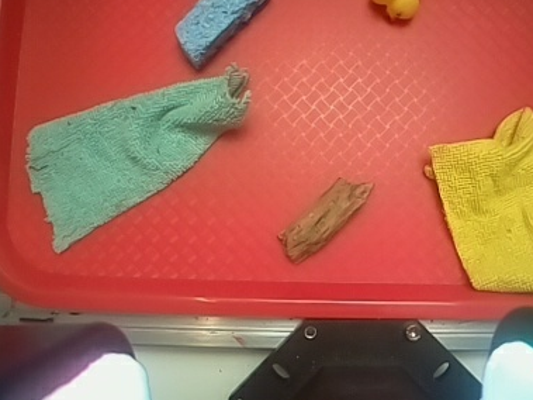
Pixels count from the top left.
Could you tell me how long the wood chip is in the real world? (Unit: cm)
Answer: Probably 6.5 cm.
Grasp planning: width of the wood chip? (Unit: cm)
Answer: Best guess: 2.3 cm.
